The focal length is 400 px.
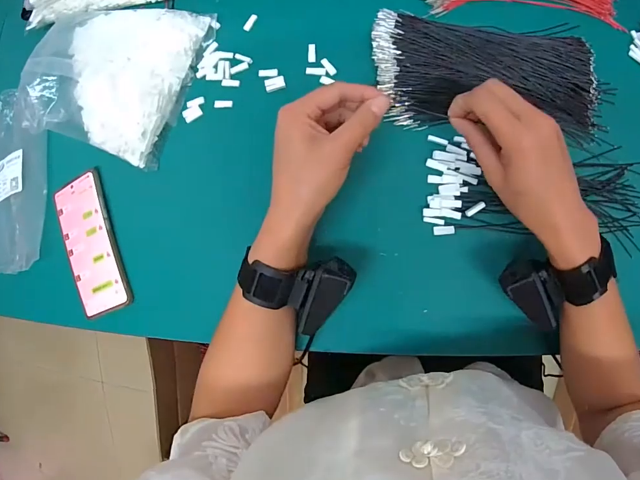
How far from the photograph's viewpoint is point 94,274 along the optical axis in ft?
1.331

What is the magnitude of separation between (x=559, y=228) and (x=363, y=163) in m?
0.185

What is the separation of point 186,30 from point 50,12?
9.25 inches

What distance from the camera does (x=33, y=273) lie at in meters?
0.416

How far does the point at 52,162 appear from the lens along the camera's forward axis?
0.422 metres

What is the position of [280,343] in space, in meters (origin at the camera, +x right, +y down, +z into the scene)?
(-0.035, 0.089, 0.339)

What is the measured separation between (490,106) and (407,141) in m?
0.115

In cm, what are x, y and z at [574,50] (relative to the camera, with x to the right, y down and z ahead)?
(24.7, -19.4, 30.4)

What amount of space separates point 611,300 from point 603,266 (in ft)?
0.102

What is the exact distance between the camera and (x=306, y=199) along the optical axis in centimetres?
29.1

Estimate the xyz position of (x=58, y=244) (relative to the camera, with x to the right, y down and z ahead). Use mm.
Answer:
(-318, -1, 412)

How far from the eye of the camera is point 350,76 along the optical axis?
367 millimetres

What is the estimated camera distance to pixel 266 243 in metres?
0.307

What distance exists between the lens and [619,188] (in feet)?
1.051

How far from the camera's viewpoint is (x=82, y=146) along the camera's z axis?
416 mm

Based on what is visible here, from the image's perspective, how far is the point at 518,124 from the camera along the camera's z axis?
23.8 centimetres

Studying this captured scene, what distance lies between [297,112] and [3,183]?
0.459 m

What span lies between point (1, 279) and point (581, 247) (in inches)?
26.08
